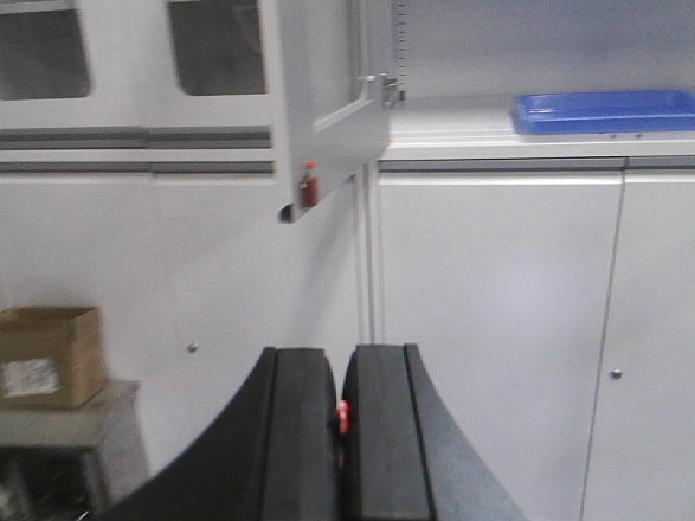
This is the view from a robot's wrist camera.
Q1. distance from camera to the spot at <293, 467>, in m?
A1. 0.079

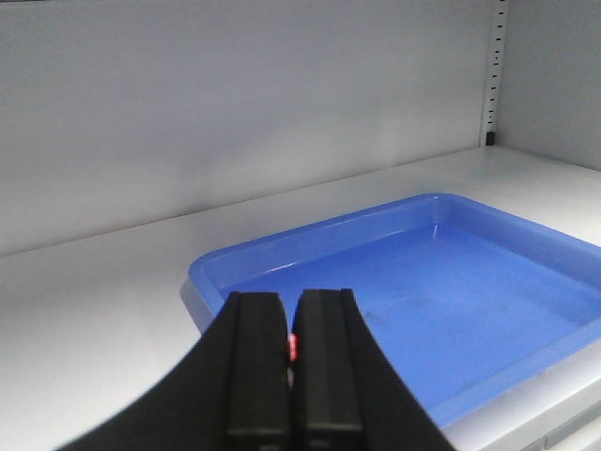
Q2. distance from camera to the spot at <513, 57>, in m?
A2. 0.762

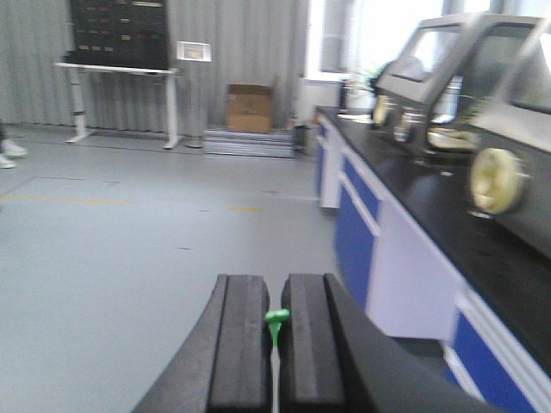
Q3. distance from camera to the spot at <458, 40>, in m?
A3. 1.513

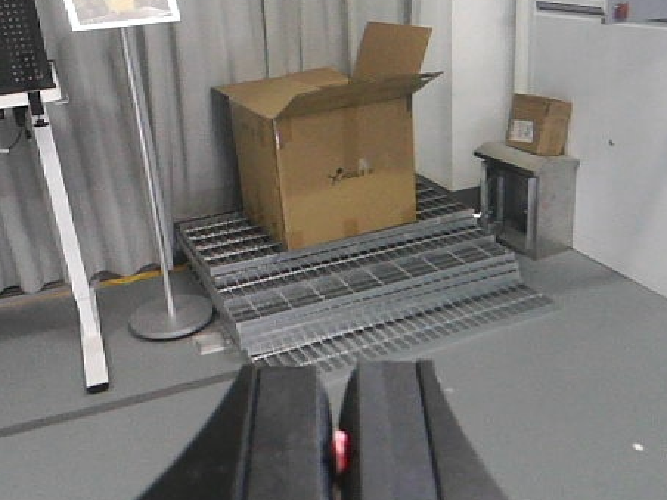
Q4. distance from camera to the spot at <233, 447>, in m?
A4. 0.094

